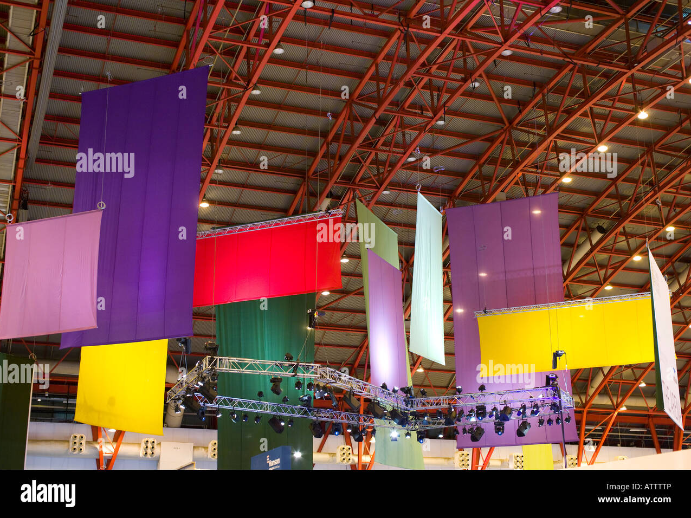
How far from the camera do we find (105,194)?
38.0ft

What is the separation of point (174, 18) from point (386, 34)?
5643 millimetres

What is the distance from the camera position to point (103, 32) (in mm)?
19002

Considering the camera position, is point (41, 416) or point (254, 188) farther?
point (41, 416)

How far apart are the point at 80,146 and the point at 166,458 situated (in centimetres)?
1814

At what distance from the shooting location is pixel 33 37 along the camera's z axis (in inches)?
626

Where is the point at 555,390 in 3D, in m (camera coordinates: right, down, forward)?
(4.98, 3.12, 17.70)

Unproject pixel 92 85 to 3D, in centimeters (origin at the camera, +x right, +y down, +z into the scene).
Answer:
(-685, -470, 2019)

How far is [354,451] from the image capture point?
3123 cm

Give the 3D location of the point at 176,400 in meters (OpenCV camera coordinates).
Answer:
(-4.05, 3.39, 17.88)

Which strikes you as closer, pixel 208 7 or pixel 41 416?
pixel 208 7

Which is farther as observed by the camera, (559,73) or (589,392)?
(589,392)

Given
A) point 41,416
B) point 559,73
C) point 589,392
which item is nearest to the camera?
point 559,73

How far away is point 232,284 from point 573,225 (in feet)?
55.7

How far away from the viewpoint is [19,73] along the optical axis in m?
16.6

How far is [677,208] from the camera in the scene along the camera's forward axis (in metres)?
29.2

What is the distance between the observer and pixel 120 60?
64.8 feet

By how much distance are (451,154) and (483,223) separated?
22.6ft

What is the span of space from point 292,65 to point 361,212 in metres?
6.70

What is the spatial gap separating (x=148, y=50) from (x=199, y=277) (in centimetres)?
682

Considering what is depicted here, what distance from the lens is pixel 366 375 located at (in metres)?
33.2

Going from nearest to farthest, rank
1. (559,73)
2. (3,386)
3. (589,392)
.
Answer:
1. (3,386)
2. (559,73)
3. (589,392)

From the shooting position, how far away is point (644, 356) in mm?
18075
